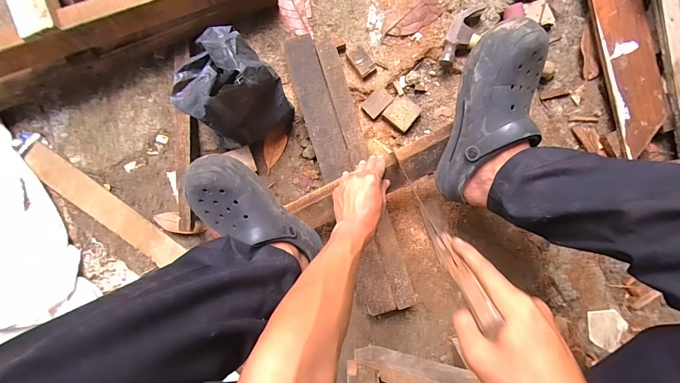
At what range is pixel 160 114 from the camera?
2.200 ft

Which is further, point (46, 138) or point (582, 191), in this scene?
point (46, 138)

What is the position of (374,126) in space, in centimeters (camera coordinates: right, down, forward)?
(7.3, -13.9, 68.2)

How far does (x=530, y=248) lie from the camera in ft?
2.15

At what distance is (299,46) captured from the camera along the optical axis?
632 mm

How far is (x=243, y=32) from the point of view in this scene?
66.1 centimetres

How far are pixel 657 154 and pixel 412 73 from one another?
0.51 meters

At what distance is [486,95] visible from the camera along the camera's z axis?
434mm

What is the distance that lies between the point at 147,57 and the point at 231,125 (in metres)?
0.28

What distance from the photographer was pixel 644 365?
0.31 metres

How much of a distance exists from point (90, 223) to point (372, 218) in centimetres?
61.7

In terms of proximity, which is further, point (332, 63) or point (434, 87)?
point (434, 87)

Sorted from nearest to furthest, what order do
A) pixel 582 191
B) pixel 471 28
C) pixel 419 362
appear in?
pixel 582 191
pixel 419 362
pixel 471 28

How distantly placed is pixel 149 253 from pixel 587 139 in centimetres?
91.9

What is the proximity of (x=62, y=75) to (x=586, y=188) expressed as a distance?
902mm

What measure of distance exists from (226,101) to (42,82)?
1.496 ft

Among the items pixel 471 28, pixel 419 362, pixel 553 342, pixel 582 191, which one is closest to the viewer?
pixel 553 342

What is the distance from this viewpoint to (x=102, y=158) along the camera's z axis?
2.215ft

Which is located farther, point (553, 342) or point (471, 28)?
point (471, 28)

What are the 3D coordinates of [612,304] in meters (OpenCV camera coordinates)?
(0.568, 0.236, 0.665)

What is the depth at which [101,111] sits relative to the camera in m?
0.68

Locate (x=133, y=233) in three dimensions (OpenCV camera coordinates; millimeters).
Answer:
(-427, 86, 661)

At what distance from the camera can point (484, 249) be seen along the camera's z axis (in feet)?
2.15
